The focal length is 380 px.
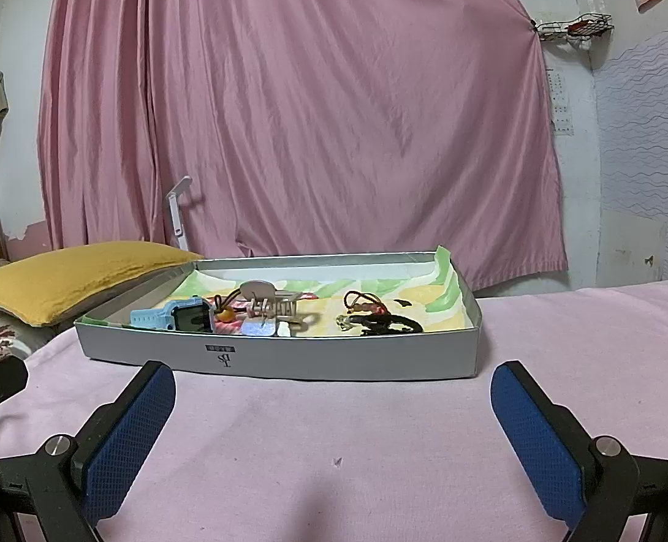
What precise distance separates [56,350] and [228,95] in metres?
1.35

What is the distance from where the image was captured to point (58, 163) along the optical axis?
5.190 feet

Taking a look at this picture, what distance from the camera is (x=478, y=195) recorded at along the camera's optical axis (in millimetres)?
1312

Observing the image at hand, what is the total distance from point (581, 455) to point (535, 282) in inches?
59.98

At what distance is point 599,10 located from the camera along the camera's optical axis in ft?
2.92

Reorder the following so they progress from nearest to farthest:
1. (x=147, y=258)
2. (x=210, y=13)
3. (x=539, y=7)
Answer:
(x=147, y=258) → (x=539, y=7) → (x=210, y=13)

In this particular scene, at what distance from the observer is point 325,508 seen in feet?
0.49

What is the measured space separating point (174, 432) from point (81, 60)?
2.08 metres

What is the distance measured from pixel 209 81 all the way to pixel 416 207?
99.3cm

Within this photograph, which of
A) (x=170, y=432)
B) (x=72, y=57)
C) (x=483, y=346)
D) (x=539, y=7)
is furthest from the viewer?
(x=72, y=57)

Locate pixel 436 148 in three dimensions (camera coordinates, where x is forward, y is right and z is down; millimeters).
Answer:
(1287, 376, -444)

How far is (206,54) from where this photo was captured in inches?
52.35

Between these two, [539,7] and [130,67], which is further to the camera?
[130,67]

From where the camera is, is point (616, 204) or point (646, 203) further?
point (616, 204)

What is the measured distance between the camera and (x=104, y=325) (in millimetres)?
282

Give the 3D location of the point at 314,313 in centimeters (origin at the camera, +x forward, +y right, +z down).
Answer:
(37.8, -1.9, 4.3)

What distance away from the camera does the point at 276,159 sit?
1.43 m

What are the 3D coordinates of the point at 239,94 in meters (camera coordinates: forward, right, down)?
(1.379, -0.382, -0.715)

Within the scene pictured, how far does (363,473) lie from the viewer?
0.17m

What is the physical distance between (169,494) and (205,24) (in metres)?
1.69

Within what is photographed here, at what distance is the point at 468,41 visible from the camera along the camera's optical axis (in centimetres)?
113.3

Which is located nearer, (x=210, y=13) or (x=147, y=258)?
(x=147, y=258)

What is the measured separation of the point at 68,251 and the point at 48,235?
1.51 metres
